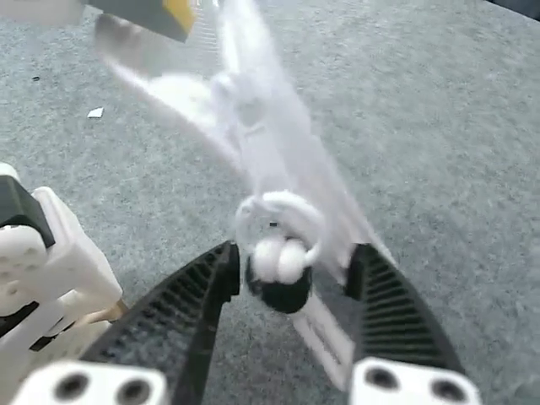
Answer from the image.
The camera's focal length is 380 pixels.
Which is closest to the camera between point x=300, y=34 and point x=316, y=278? Use a full sentence.
Answer:
Between point x=300, y=34 and point x=316, y=278, the lens is nearest to point x=316, y=278.
Which object, point x=93, y=105 or point x=51, y=244, has more distance to the camera? Use a full sentence.
Answer:
Between point x=51, y=244 and point x=93, y=105, the one that lies farther from the camera is point x=93, y=105.
What's the depth of point x=442, y=219 in this frame? I need it in inches. Use a full sentence.
Answer:
The estimated depth of point x=442, y=219 from the camera is 11.6 inches.
how far away is point x=227, y=132 from the camera in this shot
I need it in inches. Use a full sentence.
Answer:
The depth of point x=227, y=132 is 5.6 inches.
How far is point x=533, y=276 from where the picture was taken? I need it in inches. Use a full sentence.
Answer:
Measured from the camera, point x=533, y=276 is 10.4 inches away.
